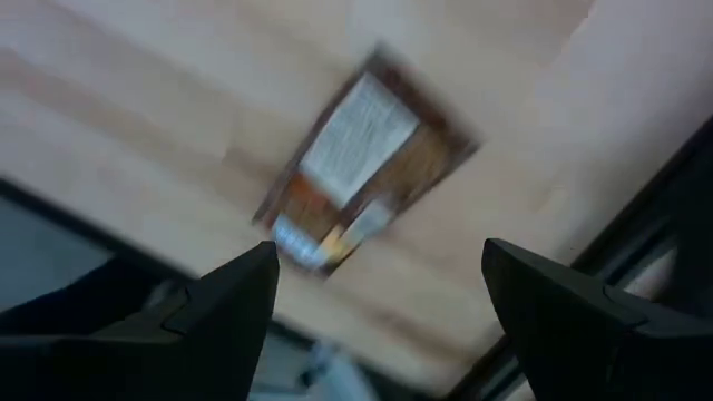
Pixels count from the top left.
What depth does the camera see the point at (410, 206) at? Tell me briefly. Roughly 224 millimeters.
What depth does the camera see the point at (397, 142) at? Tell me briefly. Roughly 209 millimeters.
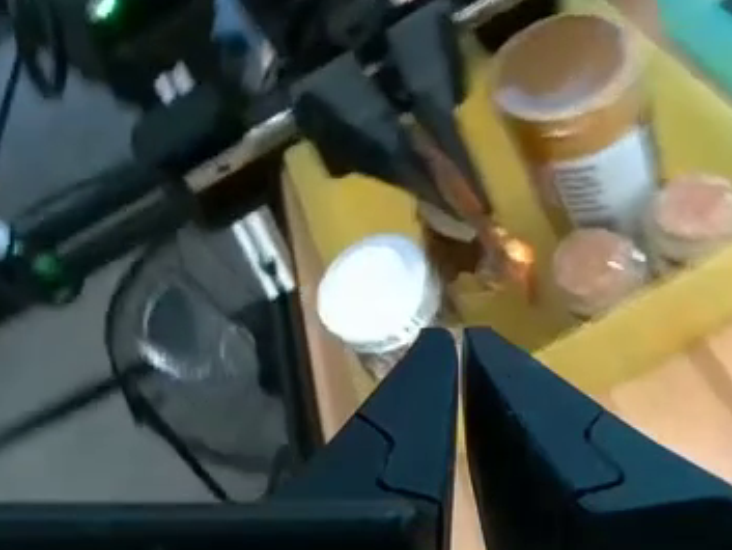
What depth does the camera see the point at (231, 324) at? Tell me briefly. Roughly 1076 millimeters.
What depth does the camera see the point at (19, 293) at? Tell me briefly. Roughly 539 millimeters.
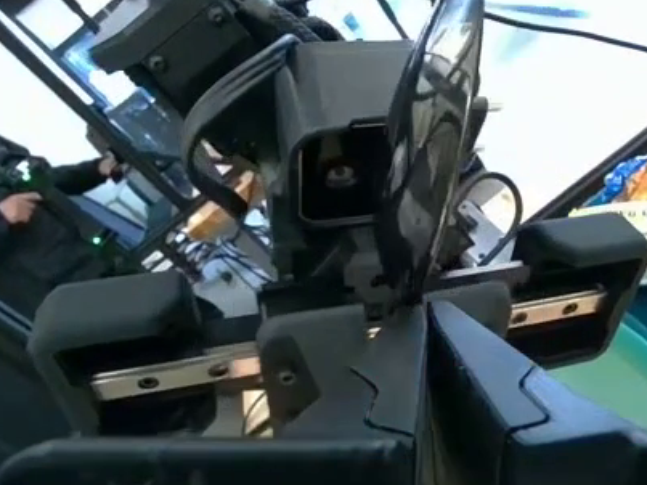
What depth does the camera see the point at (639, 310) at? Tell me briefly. Roughly 455 millimeters.
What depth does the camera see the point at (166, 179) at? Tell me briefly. Roughly 1690 millimeters.
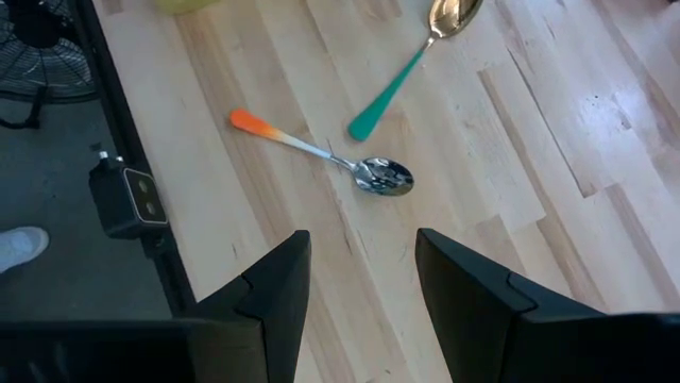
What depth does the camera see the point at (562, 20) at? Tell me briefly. Roughly 364 millimeters.
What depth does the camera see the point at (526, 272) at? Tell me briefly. Roughly 313 millimeters.
